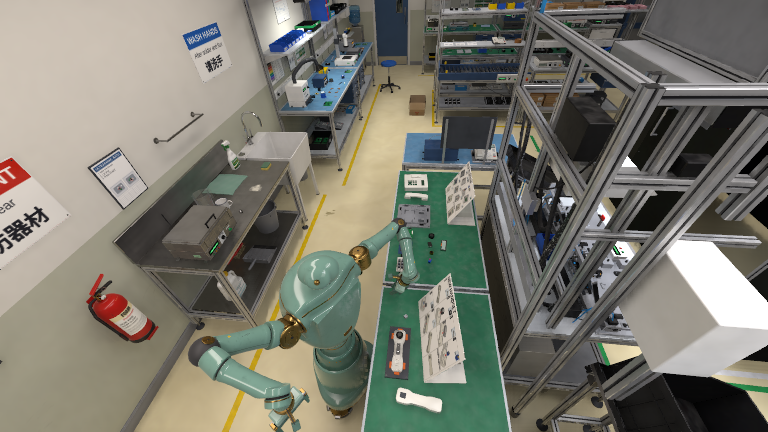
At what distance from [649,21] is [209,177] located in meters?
3.071

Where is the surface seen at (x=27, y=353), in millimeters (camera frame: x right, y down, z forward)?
(-1754, 677, 1464)

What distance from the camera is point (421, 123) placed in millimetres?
5270

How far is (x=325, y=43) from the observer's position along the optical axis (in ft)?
17.741

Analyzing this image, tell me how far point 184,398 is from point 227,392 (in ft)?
1.008

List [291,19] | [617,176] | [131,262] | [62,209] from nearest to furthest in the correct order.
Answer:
[617,176], [62,209], [131,262], [291,19]

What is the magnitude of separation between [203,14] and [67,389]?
9.188 feet

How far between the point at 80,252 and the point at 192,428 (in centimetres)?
135.5

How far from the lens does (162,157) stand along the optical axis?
7.135 feet

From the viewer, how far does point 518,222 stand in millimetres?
1557

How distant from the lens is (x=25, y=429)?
4.823 ft

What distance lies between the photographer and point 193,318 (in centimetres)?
247.1

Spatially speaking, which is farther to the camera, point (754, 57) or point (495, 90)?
point (495, 90)

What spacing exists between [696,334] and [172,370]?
3039mm

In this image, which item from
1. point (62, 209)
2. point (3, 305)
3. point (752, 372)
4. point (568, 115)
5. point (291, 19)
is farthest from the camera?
point (291, 19)

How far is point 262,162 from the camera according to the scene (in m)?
2.863

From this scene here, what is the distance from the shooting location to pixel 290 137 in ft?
11.124

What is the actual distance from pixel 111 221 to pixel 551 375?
2.661 metres

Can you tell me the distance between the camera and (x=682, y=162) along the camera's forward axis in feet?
2.657

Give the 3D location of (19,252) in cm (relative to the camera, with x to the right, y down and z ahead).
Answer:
(-173.3, 17.4, 141.5)

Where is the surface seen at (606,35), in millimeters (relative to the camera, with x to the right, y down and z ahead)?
(4720, -3829, 6313)

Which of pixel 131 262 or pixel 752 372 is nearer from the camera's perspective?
pixel 131 262

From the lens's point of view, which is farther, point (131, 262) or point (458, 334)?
point (131, 262)
